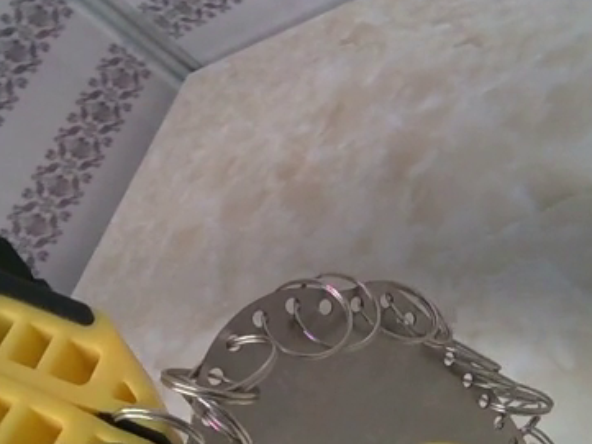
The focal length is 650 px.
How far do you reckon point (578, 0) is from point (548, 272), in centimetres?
It's about 19.4 cm.
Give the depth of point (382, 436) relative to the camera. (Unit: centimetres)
16.0 cm from the camera.
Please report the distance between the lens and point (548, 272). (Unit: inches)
About 12.9 in.
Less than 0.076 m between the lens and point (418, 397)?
Nope
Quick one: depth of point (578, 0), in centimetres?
Point (578, 0) sits about 41.4 cm away.
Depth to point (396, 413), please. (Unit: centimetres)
It's 16.2 cm away.
